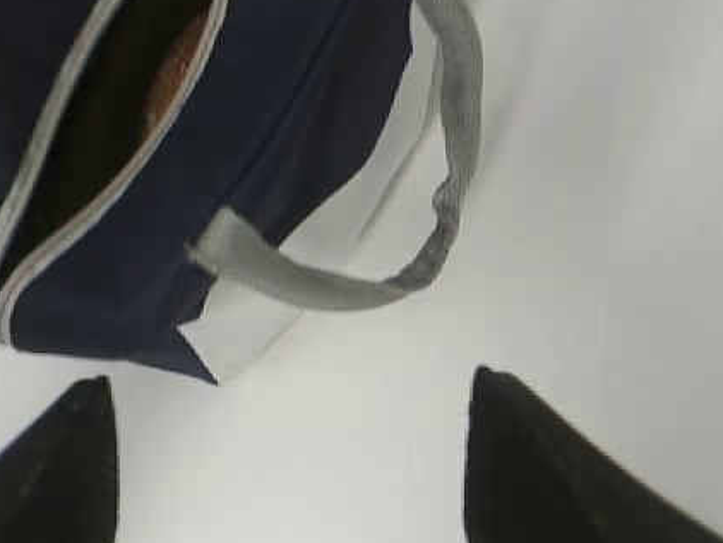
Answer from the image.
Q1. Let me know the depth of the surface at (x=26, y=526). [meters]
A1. 0.082 m

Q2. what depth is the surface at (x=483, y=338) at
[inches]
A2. 17.4 in

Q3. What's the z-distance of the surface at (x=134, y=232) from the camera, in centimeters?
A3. 21.6 cm

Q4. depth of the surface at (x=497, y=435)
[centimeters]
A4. 10.6 cm

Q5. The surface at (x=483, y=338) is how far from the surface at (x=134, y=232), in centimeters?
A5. 26.1 cm

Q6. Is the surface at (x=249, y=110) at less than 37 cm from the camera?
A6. yes

